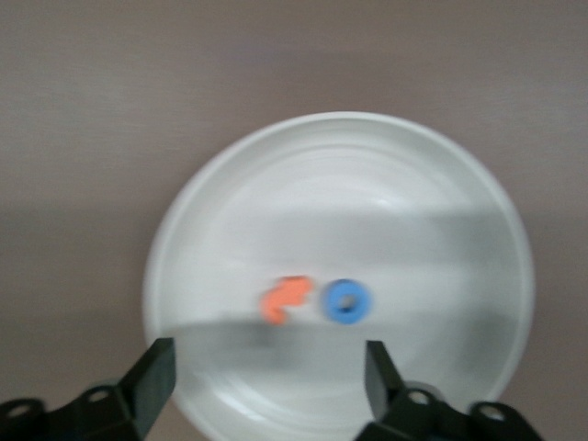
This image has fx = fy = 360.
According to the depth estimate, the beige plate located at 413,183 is 0.191 m from the camera.
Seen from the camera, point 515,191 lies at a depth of 0.204 m.
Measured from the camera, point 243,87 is 0.191 m away.
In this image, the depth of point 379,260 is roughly 0.200 m.
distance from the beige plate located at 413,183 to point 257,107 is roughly 0.094 m
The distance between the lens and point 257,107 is 0.192 m.
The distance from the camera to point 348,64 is 0.191 m.
